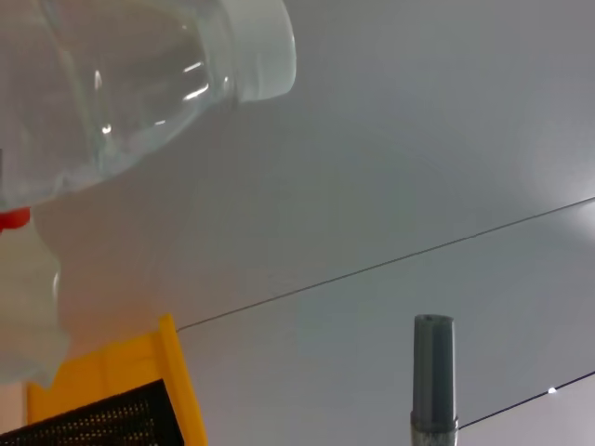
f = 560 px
Camera-to-spot at 125,284 range in centimetres? Just the number.
=> 50.5
Distance, the spot at 306,320 to the spot at 490,124 in centimetres? Just the number.
=> 27.5
How far does the spot at 386,212 sit from the spot at 331,23 in centimetres? Just the number.
=> 20.4
what is distance of the spot at 127,400 to the camera
Give it in centimetres. Just the number.
=> 30.3
